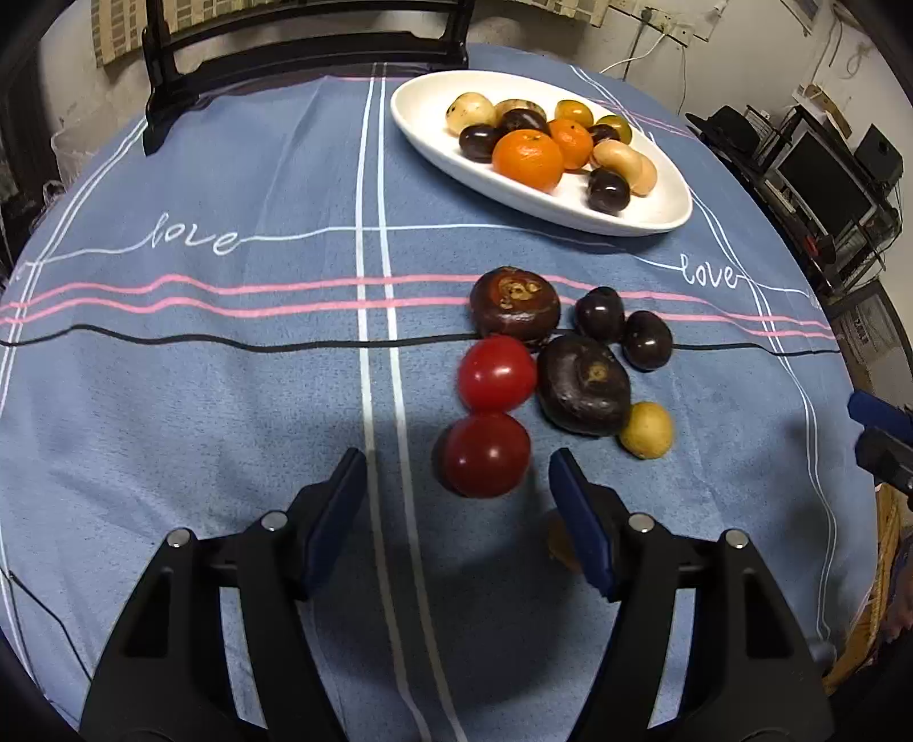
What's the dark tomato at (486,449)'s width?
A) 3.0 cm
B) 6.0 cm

A

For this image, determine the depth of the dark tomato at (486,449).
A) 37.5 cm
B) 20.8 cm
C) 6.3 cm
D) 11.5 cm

D

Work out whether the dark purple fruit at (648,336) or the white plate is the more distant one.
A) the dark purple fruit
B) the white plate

B

